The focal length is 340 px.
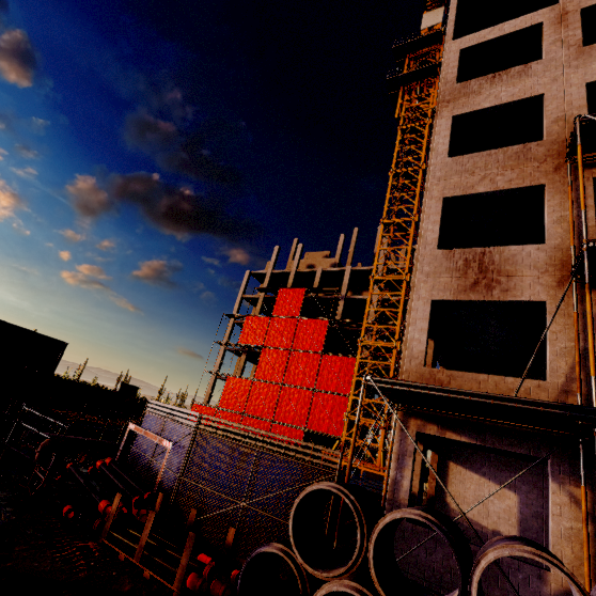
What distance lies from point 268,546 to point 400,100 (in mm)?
35655

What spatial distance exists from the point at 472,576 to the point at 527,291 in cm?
786

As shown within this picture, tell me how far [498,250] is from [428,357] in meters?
4.92

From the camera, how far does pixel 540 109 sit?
43.7 feet

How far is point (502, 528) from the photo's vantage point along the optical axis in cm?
1357

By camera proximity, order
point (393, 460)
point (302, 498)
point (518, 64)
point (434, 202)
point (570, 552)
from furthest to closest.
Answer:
point (518, 64), point (434, 202), point (393, 460), point (570, 552), point (302, 498)

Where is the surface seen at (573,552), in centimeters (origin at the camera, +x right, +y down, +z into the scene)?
(563, 524, 699)

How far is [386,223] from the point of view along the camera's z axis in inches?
1079

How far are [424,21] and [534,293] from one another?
39.5 meters

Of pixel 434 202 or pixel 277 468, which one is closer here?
pixel 277 468

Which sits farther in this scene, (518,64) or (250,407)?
(250,407)

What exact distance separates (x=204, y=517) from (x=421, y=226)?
11.0 m

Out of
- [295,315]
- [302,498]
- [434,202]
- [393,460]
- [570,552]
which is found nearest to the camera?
[302,498]

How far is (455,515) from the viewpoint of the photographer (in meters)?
14.4

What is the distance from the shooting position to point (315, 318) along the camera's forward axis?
129 feet

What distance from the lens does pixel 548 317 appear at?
30.0ft

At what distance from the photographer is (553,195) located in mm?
10539

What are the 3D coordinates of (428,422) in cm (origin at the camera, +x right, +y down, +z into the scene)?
(354, 340, 926)

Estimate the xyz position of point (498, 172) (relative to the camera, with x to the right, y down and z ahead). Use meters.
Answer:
(6.68, -4.16, 11.76)

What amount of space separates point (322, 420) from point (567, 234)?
2786cm

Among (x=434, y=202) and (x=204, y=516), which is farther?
(x=434, y=202)

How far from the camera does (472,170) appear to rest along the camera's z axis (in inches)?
483

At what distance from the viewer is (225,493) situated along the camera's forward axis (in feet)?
24.6
